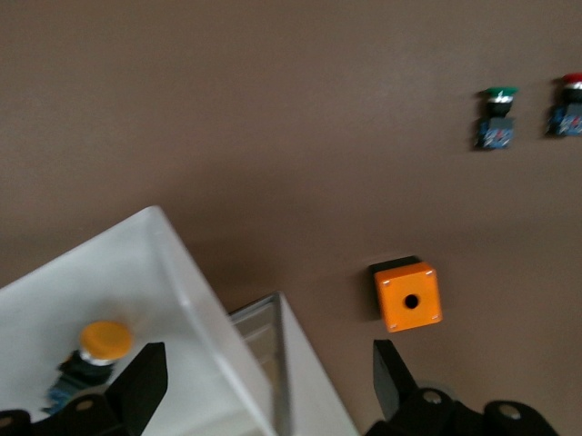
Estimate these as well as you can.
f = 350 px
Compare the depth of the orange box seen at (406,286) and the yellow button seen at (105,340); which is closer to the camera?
The yellow button
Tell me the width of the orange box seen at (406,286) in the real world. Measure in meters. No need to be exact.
0.08 m
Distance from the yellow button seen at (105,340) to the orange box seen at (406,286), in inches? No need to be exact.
14 in
